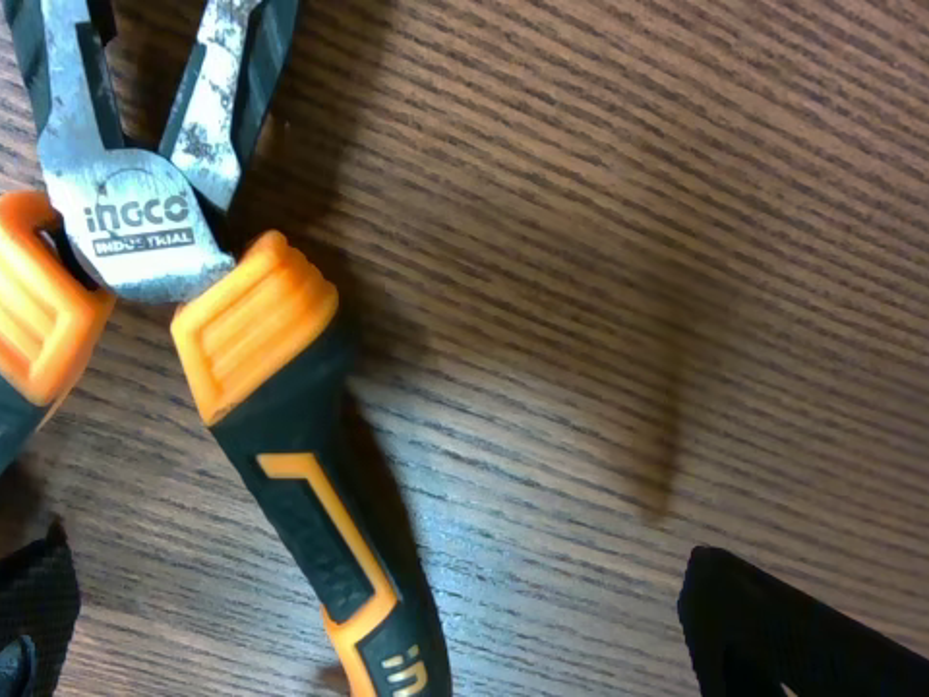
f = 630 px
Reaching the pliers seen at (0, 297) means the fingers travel 3.9 centimeters left, 4.9 centimeters up and 1.1 centimeters back.
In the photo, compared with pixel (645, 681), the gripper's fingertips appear higher.
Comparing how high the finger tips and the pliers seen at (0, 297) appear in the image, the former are lower.
